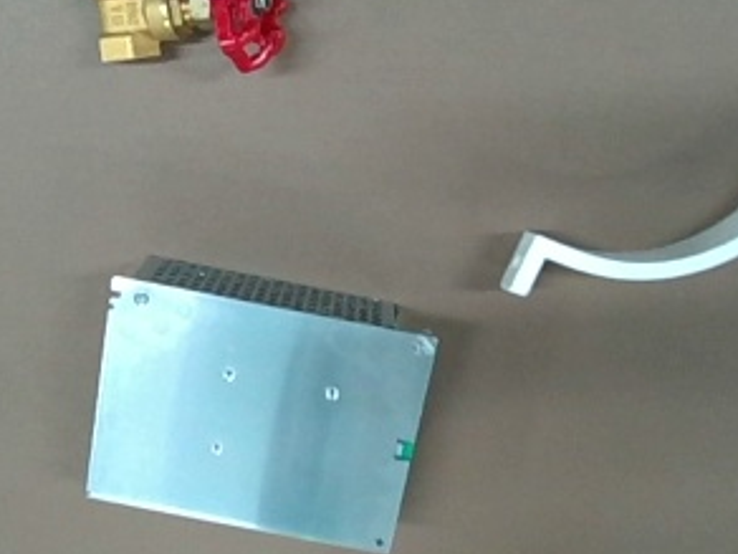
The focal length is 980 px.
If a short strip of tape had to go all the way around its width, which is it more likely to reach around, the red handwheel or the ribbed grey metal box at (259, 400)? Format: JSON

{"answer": "the red handwheel"}

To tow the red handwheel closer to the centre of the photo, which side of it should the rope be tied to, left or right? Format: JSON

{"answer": "right"}

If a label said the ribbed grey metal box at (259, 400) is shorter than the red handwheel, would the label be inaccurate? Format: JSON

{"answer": "yes"}

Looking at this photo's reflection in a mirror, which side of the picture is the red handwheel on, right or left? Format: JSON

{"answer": "right"}

